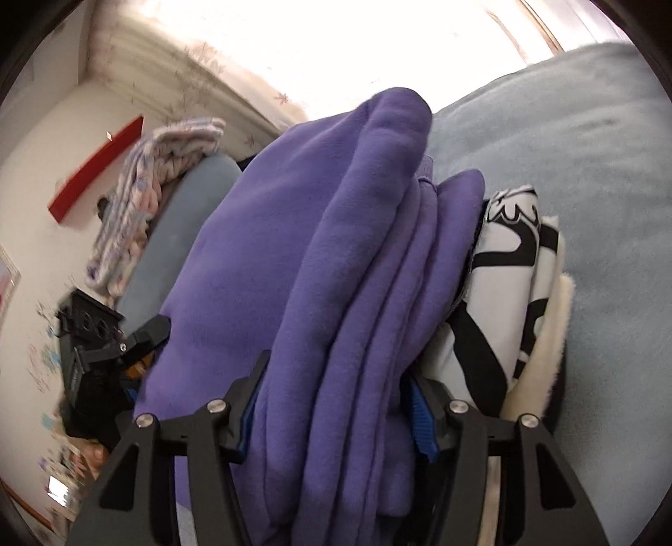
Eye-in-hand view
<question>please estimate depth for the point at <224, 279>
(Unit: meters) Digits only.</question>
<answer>0.13</answer>
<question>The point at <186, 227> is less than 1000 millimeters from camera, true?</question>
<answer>yes</answer>
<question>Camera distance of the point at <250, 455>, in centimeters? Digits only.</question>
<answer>7</answer>
